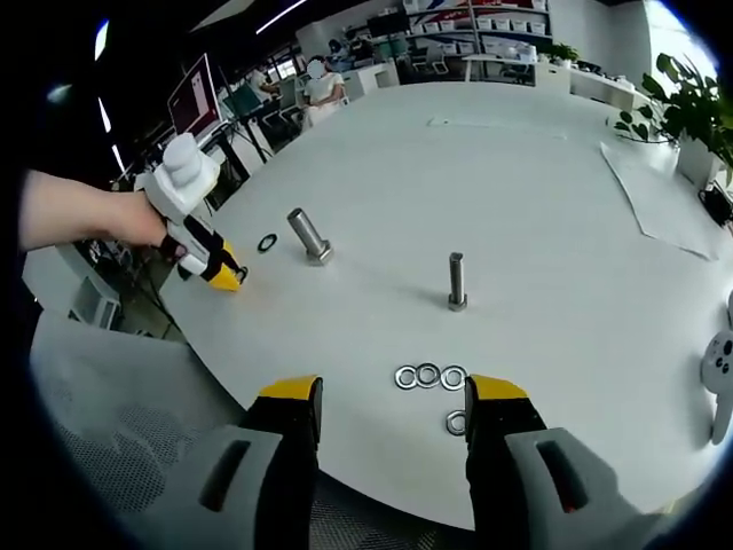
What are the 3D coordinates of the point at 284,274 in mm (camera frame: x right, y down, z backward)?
(-121, 2, -277)

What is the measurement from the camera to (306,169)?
1.511 feet

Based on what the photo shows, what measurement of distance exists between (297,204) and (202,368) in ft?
0.974

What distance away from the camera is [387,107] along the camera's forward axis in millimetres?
634

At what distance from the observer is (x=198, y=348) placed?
243 millimetres

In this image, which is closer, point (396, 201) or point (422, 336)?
point (422, 336)

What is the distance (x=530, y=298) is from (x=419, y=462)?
0.518ft

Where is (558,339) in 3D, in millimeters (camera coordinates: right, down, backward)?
(139, 54, -151)

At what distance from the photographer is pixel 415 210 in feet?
0.931

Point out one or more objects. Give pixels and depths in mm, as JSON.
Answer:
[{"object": "round white table", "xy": [550, 206], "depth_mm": 233}, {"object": "slimmer stud", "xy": [456, 281], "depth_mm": 168}]

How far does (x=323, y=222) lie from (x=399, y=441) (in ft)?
0.901

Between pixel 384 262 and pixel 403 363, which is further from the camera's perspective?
pixel 384 262

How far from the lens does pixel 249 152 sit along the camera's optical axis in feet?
6.752

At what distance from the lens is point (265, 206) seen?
1.351ft

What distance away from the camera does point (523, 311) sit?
176mm

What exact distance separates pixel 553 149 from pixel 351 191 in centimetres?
36.0

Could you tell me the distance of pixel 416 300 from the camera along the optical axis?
0.210 meters
